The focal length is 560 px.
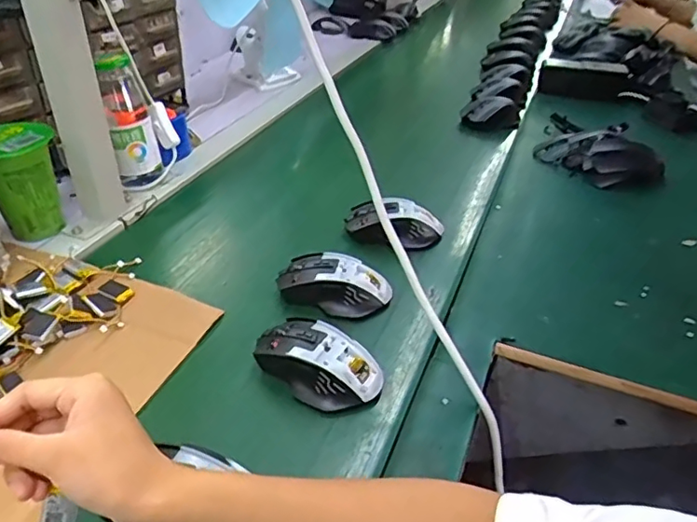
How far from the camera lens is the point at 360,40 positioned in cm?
149.0

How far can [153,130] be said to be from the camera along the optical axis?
76.4 centimetres

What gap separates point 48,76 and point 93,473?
459 mm

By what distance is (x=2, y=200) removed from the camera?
62.7cm

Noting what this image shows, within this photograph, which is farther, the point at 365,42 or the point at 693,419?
the point at 365,42

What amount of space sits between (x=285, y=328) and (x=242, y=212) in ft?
1.631

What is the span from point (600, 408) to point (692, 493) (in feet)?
0.881

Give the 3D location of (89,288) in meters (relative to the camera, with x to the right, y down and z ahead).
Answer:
(-0.269, 0.029, 0.580)

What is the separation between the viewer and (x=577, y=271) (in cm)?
64.3

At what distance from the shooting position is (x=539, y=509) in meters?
0.333

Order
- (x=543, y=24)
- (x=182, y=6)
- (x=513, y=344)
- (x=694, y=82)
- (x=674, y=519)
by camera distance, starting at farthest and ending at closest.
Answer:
1. (x=543, y=24)
2. (x=694, y=82)
3. (x=182, y=6)
4. (x=513, y=344)
5. (x=674, y=519)

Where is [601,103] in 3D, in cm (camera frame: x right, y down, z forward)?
(46.9, -29.1, 103.3)

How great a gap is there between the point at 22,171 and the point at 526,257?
57.6 cm

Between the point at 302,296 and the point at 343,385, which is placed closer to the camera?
the point at 343,385

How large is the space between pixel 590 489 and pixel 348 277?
1.495 feet

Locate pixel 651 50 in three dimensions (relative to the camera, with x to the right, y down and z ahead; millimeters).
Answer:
(574, -398, 1055)

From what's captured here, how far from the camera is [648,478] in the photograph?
2.272 feet

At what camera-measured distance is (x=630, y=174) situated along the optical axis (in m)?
0.780

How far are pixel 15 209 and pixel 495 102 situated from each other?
2.555ft

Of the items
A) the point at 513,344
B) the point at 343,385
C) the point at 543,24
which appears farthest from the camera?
the point at 543,24

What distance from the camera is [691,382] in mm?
499

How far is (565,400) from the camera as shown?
0.546 metres
